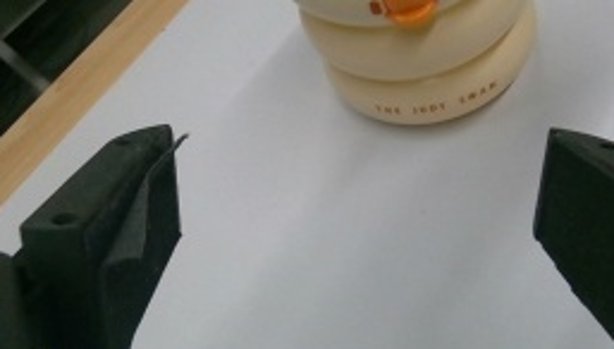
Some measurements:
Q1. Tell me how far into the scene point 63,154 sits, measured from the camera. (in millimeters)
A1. Looks like 335 millimeters.

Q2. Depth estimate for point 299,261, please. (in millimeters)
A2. It's roughly 235 millimeters from the lens.

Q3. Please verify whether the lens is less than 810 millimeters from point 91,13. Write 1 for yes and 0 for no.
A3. 0

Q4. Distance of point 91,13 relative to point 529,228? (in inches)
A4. The distance is about 78.0 inches.

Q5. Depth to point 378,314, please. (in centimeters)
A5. The depth is 21.1 centimeters.

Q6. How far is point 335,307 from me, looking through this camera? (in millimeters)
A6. That's 218 millimeters.

